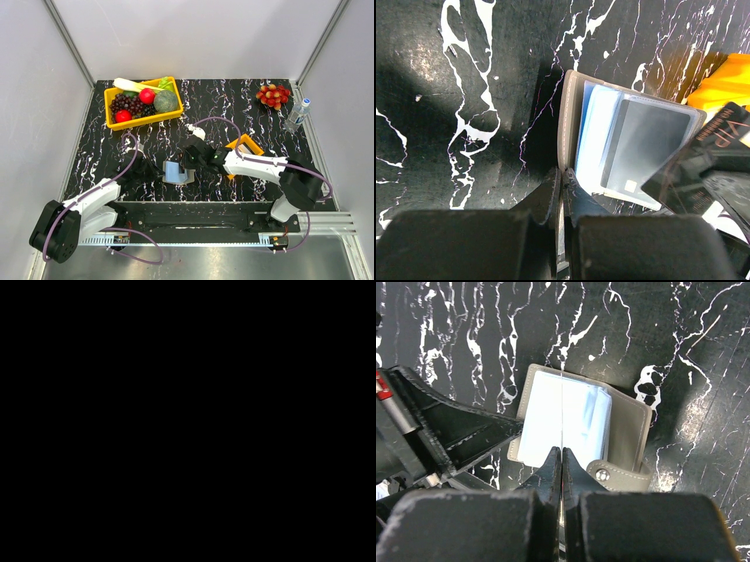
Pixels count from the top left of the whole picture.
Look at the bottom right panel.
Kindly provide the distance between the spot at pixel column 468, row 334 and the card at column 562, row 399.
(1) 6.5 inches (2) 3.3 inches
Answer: 1
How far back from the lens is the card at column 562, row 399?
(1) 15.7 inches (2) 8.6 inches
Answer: 2
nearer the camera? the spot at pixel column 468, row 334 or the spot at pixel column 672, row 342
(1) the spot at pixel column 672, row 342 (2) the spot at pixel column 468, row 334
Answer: 1
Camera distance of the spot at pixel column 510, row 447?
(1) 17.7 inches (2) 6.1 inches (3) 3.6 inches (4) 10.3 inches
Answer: 4
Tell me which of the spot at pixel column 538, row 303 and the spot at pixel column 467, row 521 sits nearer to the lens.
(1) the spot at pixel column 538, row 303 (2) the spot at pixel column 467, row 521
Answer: 2
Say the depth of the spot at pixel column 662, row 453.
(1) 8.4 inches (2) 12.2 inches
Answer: 1
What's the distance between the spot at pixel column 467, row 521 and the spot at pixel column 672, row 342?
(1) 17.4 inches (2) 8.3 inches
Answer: 2
